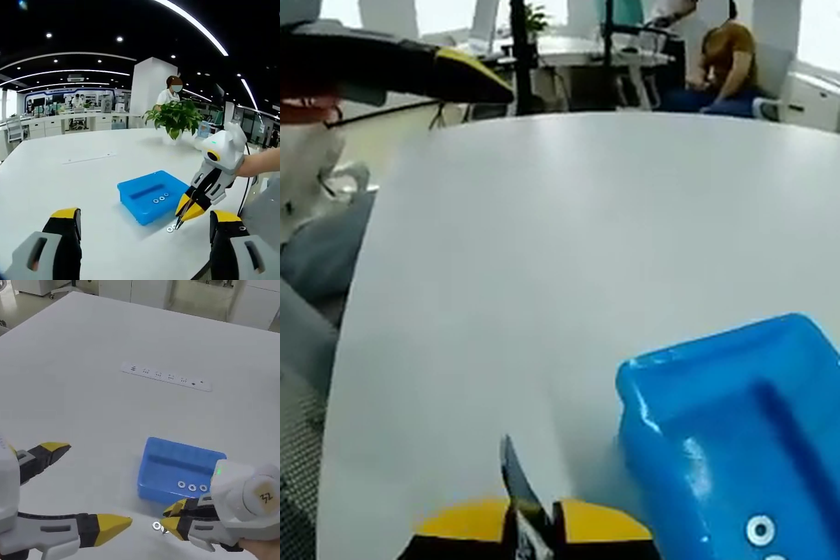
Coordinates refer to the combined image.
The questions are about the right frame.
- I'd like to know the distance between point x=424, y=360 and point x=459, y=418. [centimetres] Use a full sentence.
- The actual distance between point x=424, y=360 and point x=459, y=418 is close to 5.1 centimetres.
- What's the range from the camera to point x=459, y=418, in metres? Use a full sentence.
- Point x=459, y=418 lies at roughly 0.197 metres from the camera.
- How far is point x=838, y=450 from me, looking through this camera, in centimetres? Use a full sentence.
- Measured from the camera, point x=838, y=450 is 15.2 centimetres away.
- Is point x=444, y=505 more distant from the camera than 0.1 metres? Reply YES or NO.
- YES
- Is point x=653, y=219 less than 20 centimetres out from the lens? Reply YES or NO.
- NO
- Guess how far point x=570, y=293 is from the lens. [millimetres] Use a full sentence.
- Relative to the camera, point x=570, y=293 sits at a depth of 280 millimetres.
